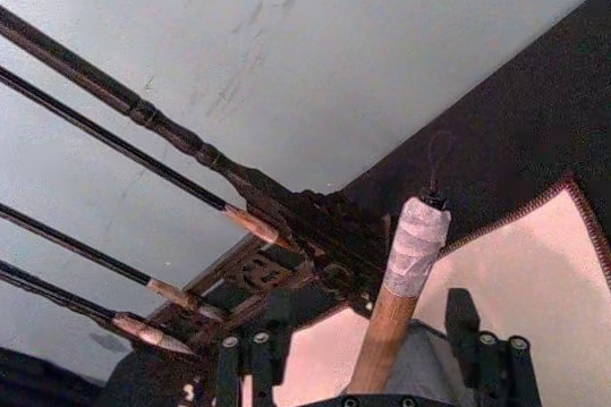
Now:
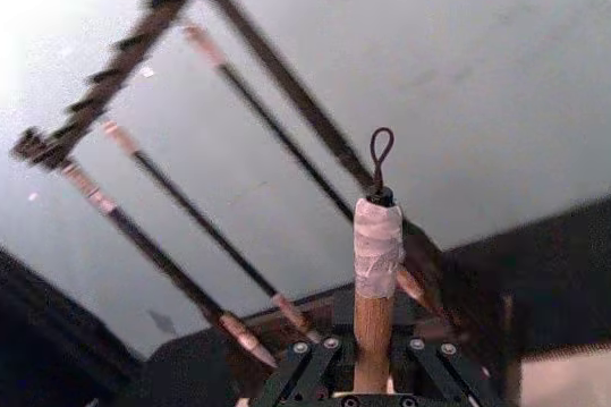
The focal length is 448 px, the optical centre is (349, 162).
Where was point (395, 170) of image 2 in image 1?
[264, 120]
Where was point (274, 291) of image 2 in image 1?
[147, 278]
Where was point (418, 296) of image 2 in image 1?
[275, 239]
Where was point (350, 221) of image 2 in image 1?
[173, 180]
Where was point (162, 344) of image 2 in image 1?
[118, 362]
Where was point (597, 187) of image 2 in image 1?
[459, 84]
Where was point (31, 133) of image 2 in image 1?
out of view
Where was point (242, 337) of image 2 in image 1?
[143, 334]
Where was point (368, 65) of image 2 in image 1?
[193, 14]
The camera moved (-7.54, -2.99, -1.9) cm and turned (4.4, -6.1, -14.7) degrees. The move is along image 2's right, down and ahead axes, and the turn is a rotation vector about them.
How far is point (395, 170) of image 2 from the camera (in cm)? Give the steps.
In image 1: (264, 120)
Lens distortion: small
Without the rotation = (264, 120) rotated by (-4.4, 6.1, 14.7) degrees = (321, 141)
Disparity in x = 321 - 395 = -74 px
Pixels from centre = 321 - 349 = -28 px
Depth = (focal length * move right - pixels from centre * move ahead) / disparity = (448 * (-7.54) - (-28) * (-1.9)) / (-74) = (-3377.92 - 53.2) / (-74) = -3431.12 / (-74) = 46.4 cm
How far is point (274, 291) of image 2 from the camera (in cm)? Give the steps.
In image 1: (147, 278)
Lens distortion: small
Without the rotation = (147, 278) rotated by (-4.4, 6.1, 14.7) degrees = (172, 261)
Disparity in x = 172 - 274 = -102 px
Pixels from centre = 172 - 349 = -177 px
Depth = (focal length * move right - pixels from centre * move ahead) / disparity = (448 * (-7.54) - (-177) * (-1.9)) / (-102) = (-3377.92 - 336.3) / (-102) = -3714.22 / (-102) = 36.4 cm
